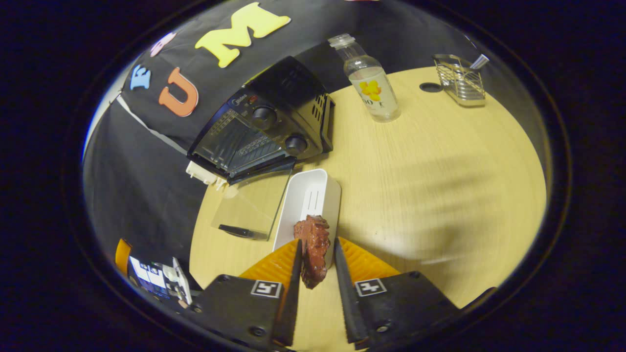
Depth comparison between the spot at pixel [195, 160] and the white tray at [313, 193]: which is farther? the spot at pixel [195, 160]
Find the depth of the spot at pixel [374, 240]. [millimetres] about 165 millimetres
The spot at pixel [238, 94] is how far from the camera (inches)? about 5.9 inches
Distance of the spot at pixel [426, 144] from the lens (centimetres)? about 17.9 centimetres
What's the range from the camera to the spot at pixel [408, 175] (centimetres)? about 17.9 centimetres
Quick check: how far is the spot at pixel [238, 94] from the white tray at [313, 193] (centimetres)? about 19.8 centimetres
